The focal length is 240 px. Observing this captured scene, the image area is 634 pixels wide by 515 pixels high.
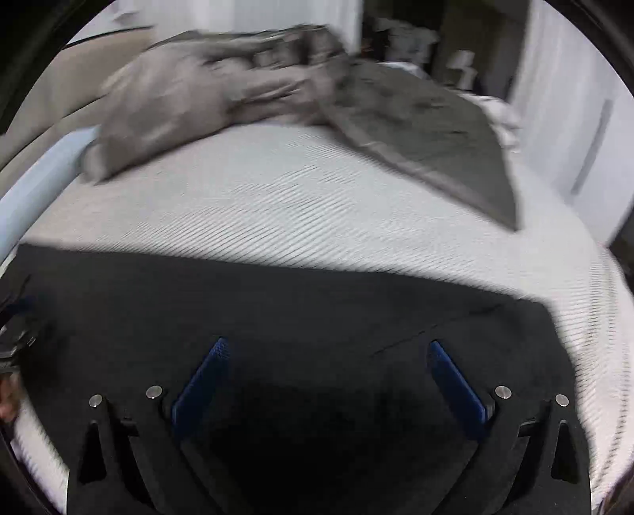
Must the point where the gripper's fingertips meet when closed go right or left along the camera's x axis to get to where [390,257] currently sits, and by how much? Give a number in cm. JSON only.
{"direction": "right", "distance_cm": 7.4}

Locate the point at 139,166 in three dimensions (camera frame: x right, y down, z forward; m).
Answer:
(-0.478, -0.273, 0.440)

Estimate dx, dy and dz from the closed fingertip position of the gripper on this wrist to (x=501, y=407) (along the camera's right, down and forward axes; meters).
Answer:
(0.061, 0.011, -0.070)

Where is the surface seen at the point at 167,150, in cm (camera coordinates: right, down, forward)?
(-42.9, -33.2, 49.1)

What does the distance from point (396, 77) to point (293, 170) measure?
0.570 m

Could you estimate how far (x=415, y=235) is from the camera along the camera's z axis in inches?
12.08

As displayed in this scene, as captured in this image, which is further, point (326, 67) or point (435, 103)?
point (435, 103)

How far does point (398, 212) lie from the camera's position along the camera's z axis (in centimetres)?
33.9

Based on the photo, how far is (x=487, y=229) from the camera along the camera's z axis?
327 mm

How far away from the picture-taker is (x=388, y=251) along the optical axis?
0.285 metres

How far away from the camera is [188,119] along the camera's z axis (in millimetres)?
436

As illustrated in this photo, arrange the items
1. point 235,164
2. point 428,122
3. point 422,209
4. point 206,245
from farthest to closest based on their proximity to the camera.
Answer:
point 428,122, point 235,164, point 422,209, point 206,245

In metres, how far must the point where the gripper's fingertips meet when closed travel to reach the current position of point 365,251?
0.170

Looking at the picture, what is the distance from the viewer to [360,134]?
44.9cm

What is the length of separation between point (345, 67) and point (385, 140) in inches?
10.88

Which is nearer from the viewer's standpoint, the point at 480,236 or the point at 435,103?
the point at 480,236

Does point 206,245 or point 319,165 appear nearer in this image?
point 206,245

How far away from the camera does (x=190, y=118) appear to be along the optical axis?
1.441 ft

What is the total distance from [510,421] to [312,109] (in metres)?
0.739

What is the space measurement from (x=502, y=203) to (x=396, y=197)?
209mm

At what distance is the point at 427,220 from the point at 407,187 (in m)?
0.095

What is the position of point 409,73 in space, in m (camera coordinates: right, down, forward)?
(0.293, -0.703, 0.602)

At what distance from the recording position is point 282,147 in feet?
1.593

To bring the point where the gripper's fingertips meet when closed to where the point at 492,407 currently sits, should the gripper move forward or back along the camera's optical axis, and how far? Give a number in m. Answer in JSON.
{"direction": "back", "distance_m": 0.068}

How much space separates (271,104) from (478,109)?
0.707 meters

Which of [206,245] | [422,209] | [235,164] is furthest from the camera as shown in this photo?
[235,164]

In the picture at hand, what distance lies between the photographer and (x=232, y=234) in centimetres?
29.2
